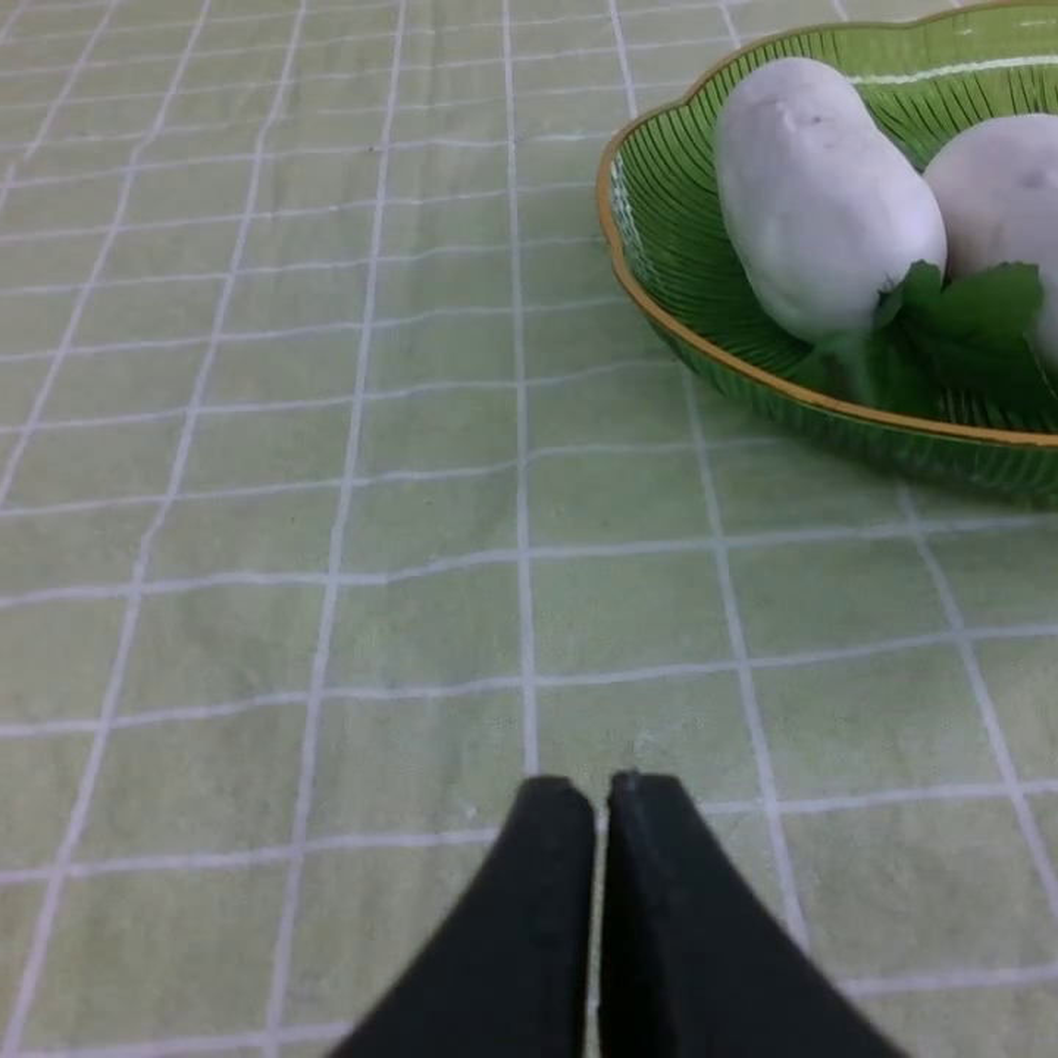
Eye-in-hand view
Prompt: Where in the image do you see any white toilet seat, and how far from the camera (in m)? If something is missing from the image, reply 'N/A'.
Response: N/A

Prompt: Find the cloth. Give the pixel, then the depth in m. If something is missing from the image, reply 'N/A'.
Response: (x=65, y=587), 0.327 metres

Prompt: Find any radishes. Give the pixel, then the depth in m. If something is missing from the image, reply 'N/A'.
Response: (x=820, y=190), 0.341 metres

